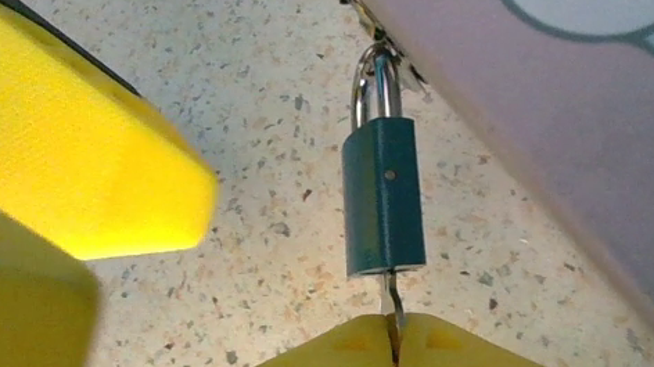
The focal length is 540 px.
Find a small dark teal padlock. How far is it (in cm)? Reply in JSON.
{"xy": [381, 186], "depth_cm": 8.5}
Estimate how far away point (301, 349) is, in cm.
7.8
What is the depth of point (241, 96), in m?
0.18
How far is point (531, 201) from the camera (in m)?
0.13
